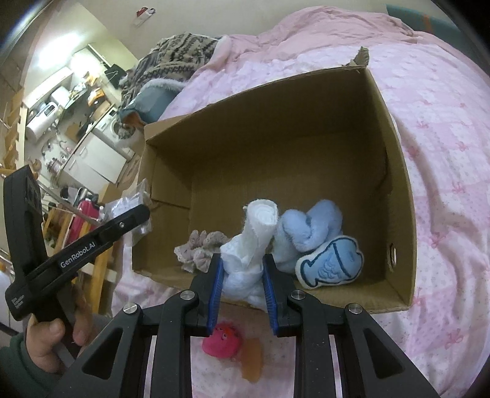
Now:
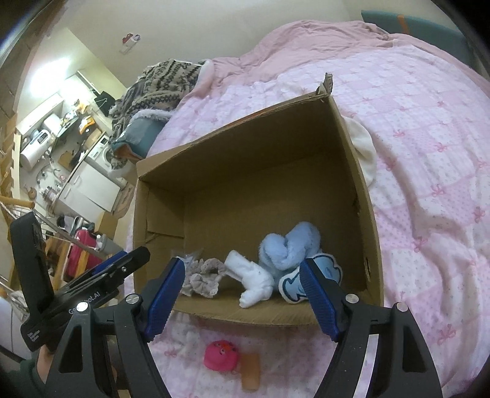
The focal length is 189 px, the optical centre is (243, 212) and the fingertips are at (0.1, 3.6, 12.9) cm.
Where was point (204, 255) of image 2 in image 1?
[210, 228]
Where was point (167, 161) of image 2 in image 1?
[177, 124]
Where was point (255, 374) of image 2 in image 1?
[256, 363]
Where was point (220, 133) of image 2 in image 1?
[237, 97]
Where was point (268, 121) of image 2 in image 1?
[292, 89]
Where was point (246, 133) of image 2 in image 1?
[265, 101]
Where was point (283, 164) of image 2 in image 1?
[304, 138]
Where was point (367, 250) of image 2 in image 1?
[395, 236]
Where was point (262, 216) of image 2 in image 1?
[280, 191]
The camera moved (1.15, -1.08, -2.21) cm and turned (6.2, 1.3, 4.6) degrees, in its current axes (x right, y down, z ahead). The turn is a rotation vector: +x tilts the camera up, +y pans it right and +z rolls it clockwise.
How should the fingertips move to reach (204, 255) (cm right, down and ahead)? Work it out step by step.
Same point in image 1: (210, 228)
Lens distortion: small
Without the rotation = (210, 228) rotated by (-6.2, -1.3, -4.6) degrees = (207, 252)
Shift in x = 207 - 204 = 3 px, too small to triangulate
Estimated depth ~ 29.2 cm
Right of the camera ~ -6.2 cm
Down from the camera ~ 6.8 cm
Offset = (right, down, depth) - fingertips = (-6.2, 6.8, 29.2) - (0.1, 3.6, 12.9) = (-6.3, 3.2, 16.3) cm
Between the fingers? no
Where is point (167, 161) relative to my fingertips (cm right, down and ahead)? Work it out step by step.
Same point in image 1: (177, 124)
Lens distortion: too large to triangulate
Estimated depth ~ 22.7 cm
Right of the camera ~ -10.0 cm
Down from the camera ~ -6.7 cm
Offset = (right, down, depth) - fingertips = (-10.0, -6.7, 22.7) - (0.1, 3.6, 12.9) = (-10.1, -10.3, 9.8) cm
Between the fingers? no
